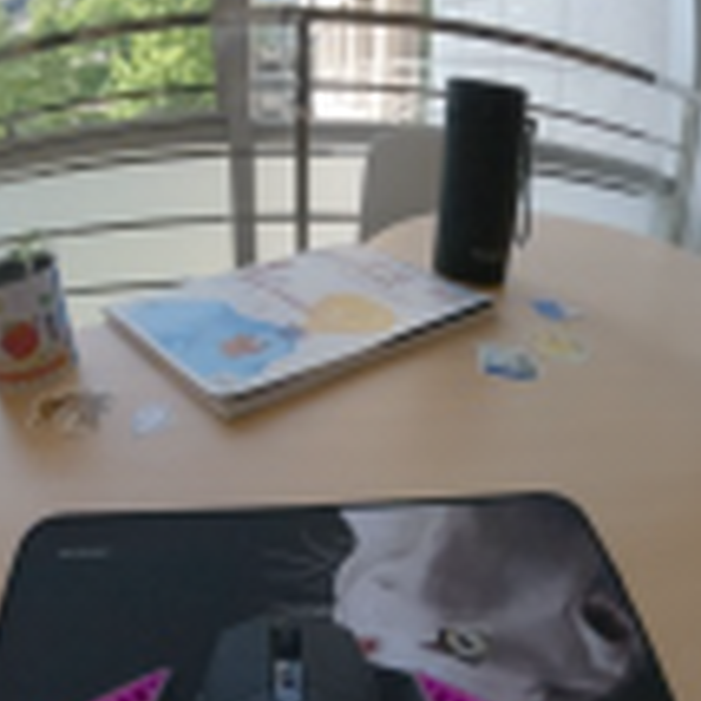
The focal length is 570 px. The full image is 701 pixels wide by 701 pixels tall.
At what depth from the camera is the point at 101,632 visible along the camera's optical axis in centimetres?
20.5

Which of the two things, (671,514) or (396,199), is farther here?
(396,199)

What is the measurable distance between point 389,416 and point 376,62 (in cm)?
146.4

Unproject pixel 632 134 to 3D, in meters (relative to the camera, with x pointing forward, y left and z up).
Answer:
(1.710, -0.980, 0.798)

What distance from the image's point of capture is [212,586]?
23.5cm

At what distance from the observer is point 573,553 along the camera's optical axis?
0.266 meters

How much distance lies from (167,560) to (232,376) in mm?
154

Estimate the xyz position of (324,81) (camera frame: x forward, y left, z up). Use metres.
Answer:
(1.536, 0.055, 0.790)

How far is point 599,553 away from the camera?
0.873ft

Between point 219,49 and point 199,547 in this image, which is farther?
point 219,49

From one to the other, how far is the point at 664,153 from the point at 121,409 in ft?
6.923

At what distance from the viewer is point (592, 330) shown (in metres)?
0.516

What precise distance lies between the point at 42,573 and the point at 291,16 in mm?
1603

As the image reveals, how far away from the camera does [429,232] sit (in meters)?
0.738

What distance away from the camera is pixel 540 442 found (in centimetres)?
35.3

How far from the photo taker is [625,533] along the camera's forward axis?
0.927ft

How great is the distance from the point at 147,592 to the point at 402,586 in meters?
0.117

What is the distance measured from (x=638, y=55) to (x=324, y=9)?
4.460 ft

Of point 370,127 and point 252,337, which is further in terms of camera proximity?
point 370,127

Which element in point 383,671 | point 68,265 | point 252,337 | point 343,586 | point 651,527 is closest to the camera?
point 383,671

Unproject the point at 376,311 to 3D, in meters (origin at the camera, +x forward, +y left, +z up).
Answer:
(0.484, -0.022, 0.034)

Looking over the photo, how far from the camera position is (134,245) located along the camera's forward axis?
1713 millimetres

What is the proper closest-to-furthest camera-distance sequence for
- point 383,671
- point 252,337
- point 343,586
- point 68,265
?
point 383,671, point 343,586, point 252,337, point 68,265
